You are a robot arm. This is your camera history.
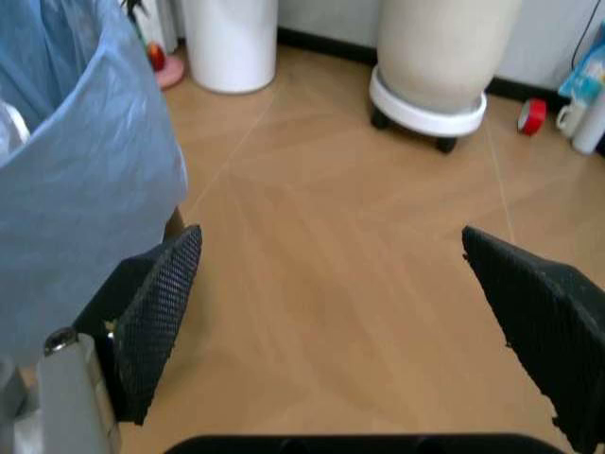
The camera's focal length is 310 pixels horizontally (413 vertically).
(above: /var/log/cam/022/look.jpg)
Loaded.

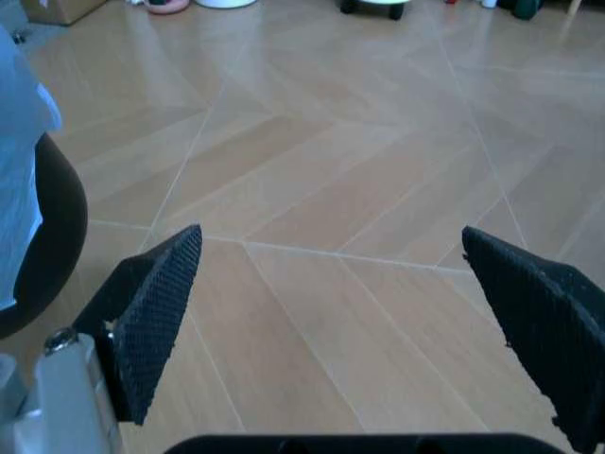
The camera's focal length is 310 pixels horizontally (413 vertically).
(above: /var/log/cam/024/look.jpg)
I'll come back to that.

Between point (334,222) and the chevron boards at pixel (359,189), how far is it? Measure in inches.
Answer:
The Euclidean distance from the chevron boards at pixel (359,189) to point (334,222) measures 4.4 inches.
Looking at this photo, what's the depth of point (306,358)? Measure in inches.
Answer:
Point (306,358) has a depth from the camera of 19.9 inches.
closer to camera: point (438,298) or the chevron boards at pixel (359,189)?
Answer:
Measured from the camera, the closer of point (438,298) and the chevron boards at pixel (359,189) is point (438,298).
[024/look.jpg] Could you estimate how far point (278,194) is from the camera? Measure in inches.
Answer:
The distance from the camera to point (278,194) is 28.8 inches.
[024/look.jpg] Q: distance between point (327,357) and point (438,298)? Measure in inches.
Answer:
In the real scene, point (327,357) and point (438,298) are separated by 9.2 inches, point to point.
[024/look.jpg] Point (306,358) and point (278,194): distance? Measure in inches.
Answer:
Point (306,358) and point (278,194) are 12.7 inches apart.
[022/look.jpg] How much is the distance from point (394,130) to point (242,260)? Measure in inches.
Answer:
The Euclidean distance from point (394,130) to point (242,260) measures 26.8 inches.
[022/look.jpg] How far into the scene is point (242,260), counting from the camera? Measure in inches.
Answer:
Measured from the camera, point (242,260) is 27.6 inches away.
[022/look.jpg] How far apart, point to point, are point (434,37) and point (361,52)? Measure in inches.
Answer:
A straight line from point (434,37) to point (361,52) would be 24.5 inches long.
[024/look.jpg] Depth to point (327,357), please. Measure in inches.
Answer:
The depth of point (327,357) is 20.0 inches.
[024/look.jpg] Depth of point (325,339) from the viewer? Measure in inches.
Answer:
Point (325,339) has a depth from the camera of 20.7 inches.
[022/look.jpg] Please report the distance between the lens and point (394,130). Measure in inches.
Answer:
The picture puts point (394,130) at a depth of 42.7 inches.
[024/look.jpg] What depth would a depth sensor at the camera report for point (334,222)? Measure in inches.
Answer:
Along the camera's viewing axis, point (334,222) is 26.8 inches out.
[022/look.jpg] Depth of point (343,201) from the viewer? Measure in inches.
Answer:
The distance between the camera and point (343,201) comes out to 33.2 inches.
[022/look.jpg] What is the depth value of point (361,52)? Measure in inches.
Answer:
Point (361,52) sits 55.9 inches from the camera.
